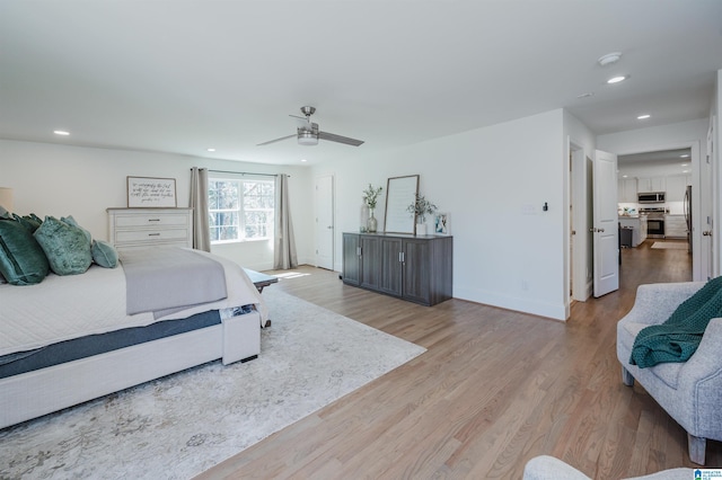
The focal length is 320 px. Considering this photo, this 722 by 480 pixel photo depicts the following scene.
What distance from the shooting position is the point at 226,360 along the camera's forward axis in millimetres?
2512

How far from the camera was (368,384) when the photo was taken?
2.30m

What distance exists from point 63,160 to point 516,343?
21.6ft

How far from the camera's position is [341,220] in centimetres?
667

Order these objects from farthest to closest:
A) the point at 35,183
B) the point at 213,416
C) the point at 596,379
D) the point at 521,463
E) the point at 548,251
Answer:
1. the point at 35,183
2. the point at 548,251
3. the point at 596,379
4. the point at 213,416
5. the point at 521,463

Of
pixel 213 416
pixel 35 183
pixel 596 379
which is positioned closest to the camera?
pixel 213 416

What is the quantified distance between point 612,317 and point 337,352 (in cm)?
321

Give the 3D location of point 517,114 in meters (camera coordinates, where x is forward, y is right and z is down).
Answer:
(3.61, 1.78, -1.43)

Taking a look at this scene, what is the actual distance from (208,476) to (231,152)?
5057 mm

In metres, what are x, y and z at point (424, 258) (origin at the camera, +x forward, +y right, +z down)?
(4.21, 0.85, 0.25)

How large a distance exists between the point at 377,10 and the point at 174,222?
5110 millimetres

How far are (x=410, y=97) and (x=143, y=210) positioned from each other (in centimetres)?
467

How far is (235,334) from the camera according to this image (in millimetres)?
2539

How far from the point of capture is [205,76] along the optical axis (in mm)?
2514

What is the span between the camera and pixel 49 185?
15.3 feet

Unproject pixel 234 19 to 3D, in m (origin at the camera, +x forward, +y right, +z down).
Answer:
(1.81, -0.73, -1.26)

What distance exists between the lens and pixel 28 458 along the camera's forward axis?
1607 millimetres

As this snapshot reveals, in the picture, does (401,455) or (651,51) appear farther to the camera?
(651,51)

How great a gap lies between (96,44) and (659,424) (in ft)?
13.5

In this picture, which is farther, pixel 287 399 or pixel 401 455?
pixel 287 399

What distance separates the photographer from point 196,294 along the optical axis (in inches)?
93.6

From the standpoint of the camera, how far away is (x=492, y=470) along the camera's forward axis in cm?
152

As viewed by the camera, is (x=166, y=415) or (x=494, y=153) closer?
(x=166, y=415)
